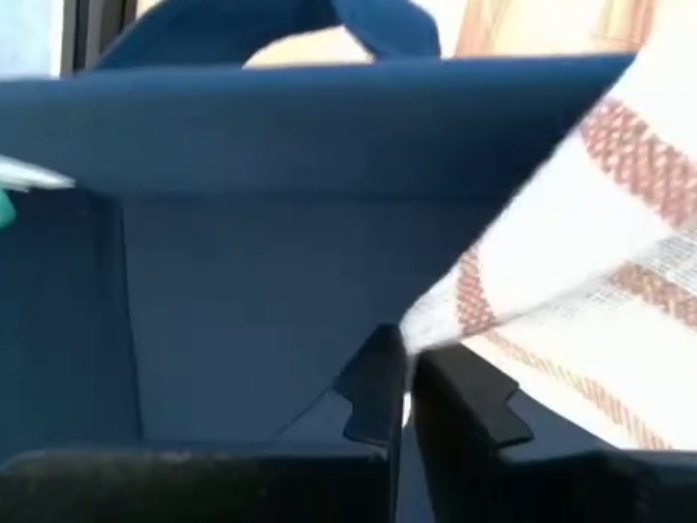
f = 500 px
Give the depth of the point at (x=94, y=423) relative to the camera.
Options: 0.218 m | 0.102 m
0.218 m
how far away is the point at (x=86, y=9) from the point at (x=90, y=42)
0.013 m
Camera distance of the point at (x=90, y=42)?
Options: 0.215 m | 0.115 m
0.215 m
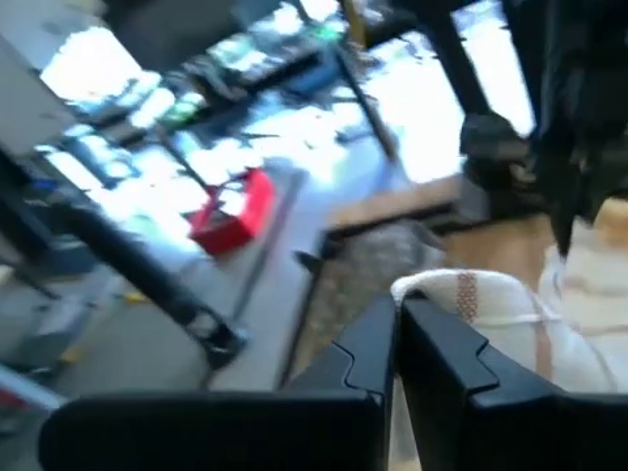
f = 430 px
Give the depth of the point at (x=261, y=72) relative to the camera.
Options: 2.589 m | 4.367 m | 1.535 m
2.589 m
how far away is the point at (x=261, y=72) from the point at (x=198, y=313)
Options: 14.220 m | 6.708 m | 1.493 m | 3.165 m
1.493 m
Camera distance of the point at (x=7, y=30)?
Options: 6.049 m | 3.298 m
3.298 m
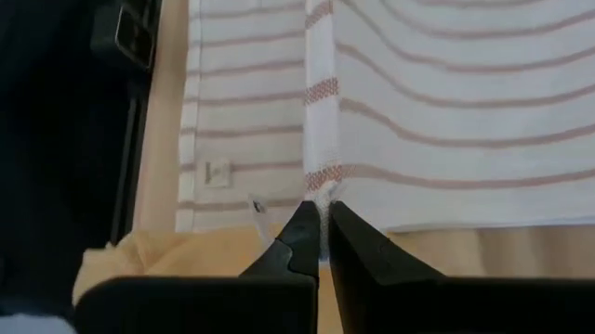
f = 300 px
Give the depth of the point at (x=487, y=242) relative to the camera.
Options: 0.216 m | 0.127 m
0.216 m
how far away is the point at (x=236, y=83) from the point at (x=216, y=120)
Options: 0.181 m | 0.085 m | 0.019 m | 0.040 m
0.040 m
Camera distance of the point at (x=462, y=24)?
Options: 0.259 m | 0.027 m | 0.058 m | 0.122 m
0.259 m
